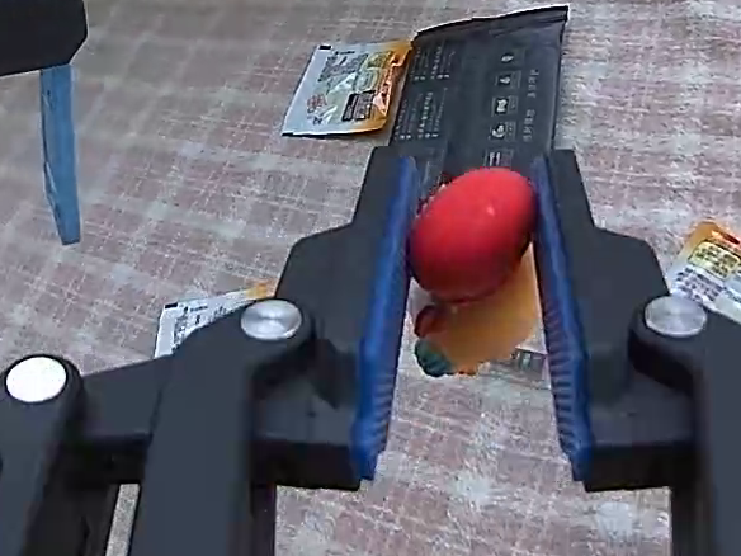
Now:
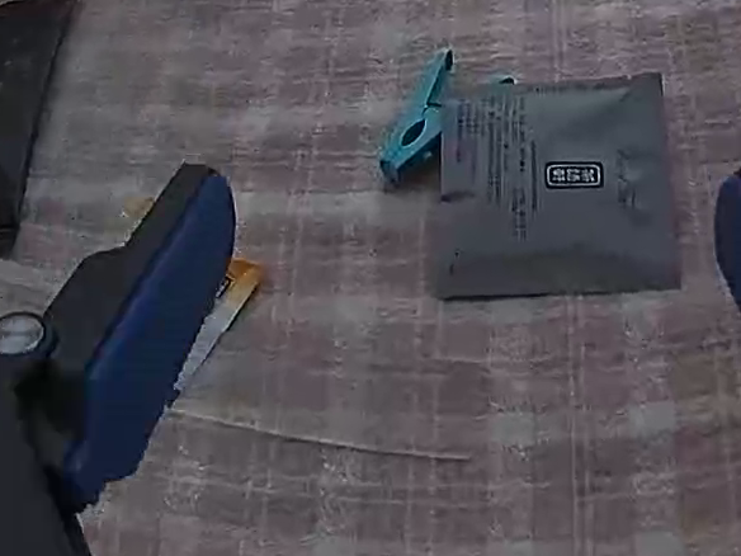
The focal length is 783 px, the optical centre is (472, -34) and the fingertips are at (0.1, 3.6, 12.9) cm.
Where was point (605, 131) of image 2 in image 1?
out of view
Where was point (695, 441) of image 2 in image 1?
out of view
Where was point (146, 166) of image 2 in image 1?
[691, 192]
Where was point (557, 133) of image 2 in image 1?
out of view
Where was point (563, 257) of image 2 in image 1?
out of view
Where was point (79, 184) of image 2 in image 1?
[613, 207]
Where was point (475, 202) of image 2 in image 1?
out of view
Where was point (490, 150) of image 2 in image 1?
out of view
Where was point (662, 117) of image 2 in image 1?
out of view
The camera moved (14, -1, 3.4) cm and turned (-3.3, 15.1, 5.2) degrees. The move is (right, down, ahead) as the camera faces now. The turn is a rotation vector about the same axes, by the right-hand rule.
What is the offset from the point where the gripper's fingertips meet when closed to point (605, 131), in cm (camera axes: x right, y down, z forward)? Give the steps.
Same point in image 1: out of view, so can't triangulate
Depth ~ 25.0 cm
Right of the camera ~ 4.4 cm
Down from the camera ~ 5.4 cm
From the fingertips = (right, down, depth) - fingertips = (4.4, 5.4, 25.0) - (0.1, 3.6, 12.9) = (4.3, 1.8, 12.1) cm
If I closed now, would that point be between the fingertips? no
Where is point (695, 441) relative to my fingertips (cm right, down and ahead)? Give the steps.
Same point in image 1: out of view, so can't triangulate
Depth ~ 18.1 cm
Right of the camera ~ 6.2 cm
Down from the camera ~ 13.1 cm
From the fingertips = (right, down, depth) - fingertips = (6.2, 13.1, 18.1) - (0.1, 3.6, 12.9) = (6.1, 9.5, 5.2) cm
If I closed now, would that point be between the fingertips? no
